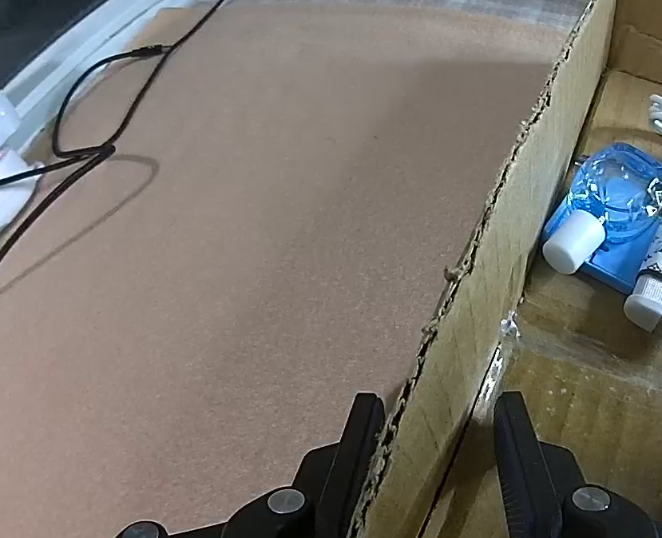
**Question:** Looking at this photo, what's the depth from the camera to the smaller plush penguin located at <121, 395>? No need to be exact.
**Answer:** no smaller plush penguin visible

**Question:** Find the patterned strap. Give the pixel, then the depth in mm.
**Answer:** not in frame

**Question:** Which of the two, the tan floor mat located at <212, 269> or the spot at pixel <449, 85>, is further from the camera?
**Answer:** the spot at pixel <449, 85>

